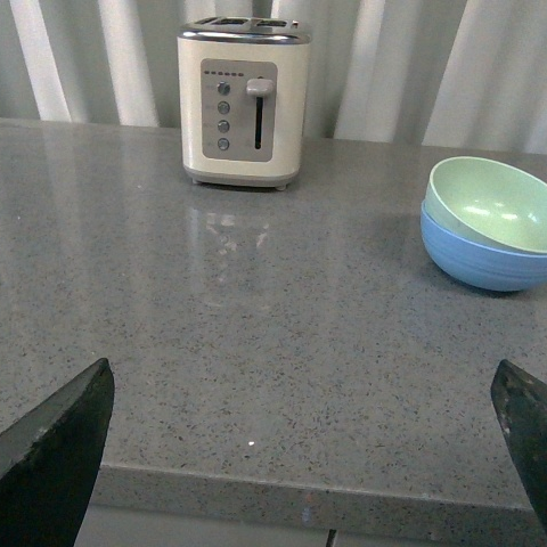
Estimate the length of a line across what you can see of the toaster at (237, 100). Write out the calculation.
Physical size ~ 14.1 cm
Endpoints: (180, 96), (304, 105)
Size in pixels = sqrt((304 - 180)**2 + (105 - 96)**2) = 124 px
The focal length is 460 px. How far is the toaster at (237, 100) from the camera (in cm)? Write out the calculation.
Depth = focal length * physical size / size in pixels = 460 * 14.1 / 124 = 52.3 cm
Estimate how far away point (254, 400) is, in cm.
28.4
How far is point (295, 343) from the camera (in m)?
0.332
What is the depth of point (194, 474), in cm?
24.1
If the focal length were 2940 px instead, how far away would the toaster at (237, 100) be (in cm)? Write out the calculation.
Depth = focal length * physical size / size in pixels = 2940 * 14.1 / 124 = 334.3 cm
